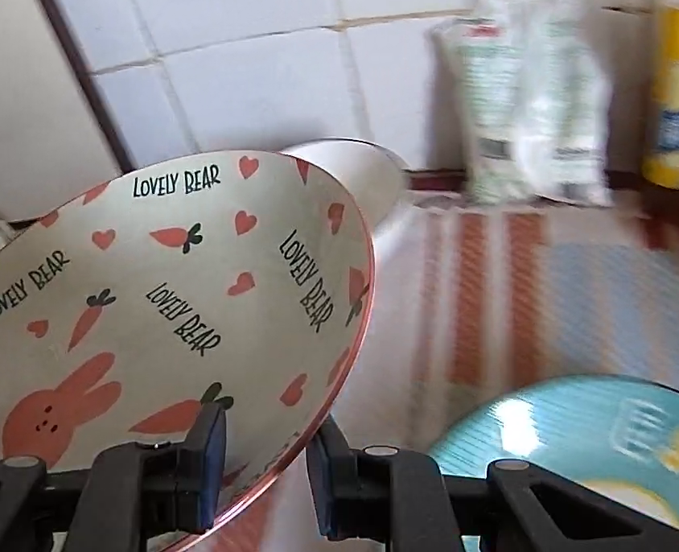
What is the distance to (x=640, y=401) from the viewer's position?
25.2 centimetres

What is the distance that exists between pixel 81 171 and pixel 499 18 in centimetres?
34.5

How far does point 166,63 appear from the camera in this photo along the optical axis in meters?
0.419

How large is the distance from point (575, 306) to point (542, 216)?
75 millimetres

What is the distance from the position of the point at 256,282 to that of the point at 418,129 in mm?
293

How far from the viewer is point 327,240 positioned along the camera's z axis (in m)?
0.162

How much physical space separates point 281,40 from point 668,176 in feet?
0.910

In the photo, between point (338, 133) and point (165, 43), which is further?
point (338, 133)

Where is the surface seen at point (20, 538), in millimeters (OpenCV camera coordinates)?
(-43, 37, 68)

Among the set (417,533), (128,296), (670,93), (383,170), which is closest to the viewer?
(417,533)

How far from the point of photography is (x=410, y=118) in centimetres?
42.6

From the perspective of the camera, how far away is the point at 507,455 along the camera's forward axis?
25.8 cm

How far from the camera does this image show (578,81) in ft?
1.144

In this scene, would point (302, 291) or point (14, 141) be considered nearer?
point (302, 291)

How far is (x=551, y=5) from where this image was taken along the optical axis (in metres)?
0.335

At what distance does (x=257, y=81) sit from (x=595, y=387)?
0.312 m

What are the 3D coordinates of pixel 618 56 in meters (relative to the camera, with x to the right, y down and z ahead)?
(0.188, -0.143, 0.344)

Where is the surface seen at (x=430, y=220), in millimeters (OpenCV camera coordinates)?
(64, -38, 410)

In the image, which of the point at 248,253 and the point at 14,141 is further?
the point at 14,141

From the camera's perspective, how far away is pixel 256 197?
0.189 meters

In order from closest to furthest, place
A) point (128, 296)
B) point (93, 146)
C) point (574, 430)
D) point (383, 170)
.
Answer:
point (128, 296) → point (574, 430) → point (383, 170) → point (93, 146)

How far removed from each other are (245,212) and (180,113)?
0.301 meters

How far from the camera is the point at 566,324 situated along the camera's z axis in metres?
0.333
